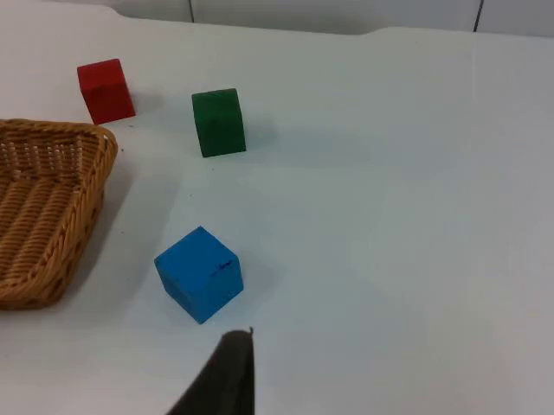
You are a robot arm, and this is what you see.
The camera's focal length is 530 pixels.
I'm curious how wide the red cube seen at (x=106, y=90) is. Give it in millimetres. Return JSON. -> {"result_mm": 47}
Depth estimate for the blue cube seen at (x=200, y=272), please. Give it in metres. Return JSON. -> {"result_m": 0.414}
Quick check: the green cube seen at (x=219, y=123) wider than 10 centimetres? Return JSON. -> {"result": false}
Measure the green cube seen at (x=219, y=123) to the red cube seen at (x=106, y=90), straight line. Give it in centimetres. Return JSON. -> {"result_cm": 14.3}
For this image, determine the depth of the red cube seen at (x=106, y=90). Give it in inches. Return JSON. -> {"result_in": 23.0}
